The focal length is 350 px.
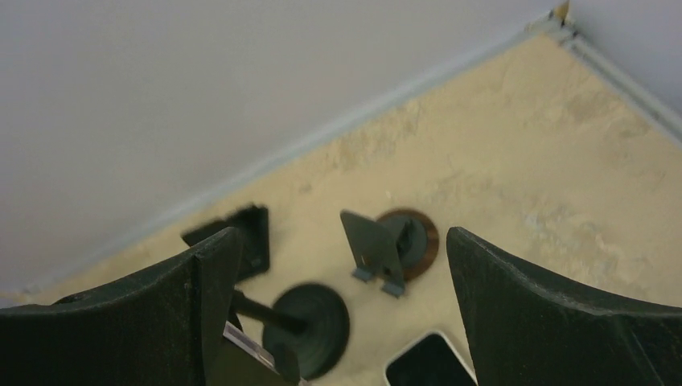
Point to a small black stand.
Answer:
(241, 236)

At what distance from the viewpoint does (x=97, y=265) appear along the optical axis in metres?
0.673

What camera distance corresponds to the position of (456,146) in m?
0.454

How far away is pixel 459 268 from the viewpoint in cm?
13.4

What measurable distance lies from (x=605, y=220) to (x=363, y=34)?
1.190 ft

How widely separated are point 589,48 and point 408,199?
0.313 m

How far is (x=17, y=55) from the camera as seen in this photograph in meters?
0.396

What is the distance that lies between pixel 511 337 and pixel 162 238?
25.73 inches

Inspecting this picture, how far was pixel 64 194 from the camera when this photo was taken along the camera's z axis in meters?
0.566

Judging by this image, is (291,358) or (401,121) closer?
(291,358)

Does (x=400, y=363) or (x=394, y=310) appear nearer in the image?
(x=400, y=363)

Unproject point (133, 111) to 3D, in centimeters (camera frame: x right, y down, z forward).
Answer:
(-29.8, -12.2, 48.1)

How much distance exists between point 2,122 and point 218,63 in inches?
11.47

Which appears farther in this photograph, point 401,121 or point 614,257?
point 401,121

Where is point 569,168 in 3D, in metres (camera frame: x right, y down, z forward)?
(0.242, -0.033, 0.378)

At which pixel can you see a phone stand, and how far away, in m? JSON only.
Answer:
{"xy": [374, 253], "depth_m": 0.372}

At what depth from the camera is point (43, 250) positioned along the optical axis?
2.167 ft

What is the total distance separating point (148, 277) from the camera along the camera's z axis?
0.295 feet

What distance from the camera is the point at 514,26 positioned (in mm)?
518
